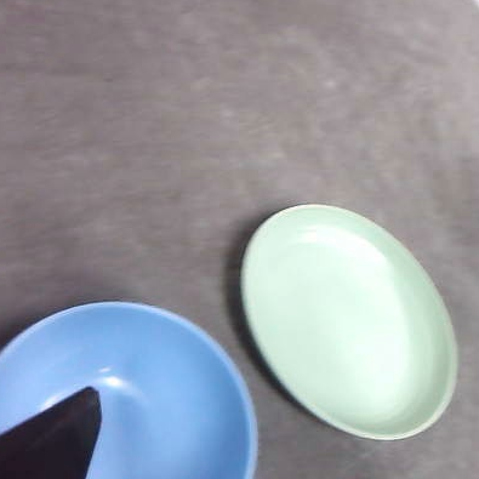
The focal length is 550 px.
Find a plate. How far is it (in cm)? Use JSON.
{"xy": [348, 321], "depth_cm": 45.5}
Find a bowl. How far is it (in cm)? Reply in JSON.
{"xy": [141, 426], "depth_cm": 32.4}
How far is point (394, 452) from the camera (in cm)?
41.9
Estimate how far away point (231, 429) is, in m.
0.316
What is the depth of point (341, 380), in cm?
41.8
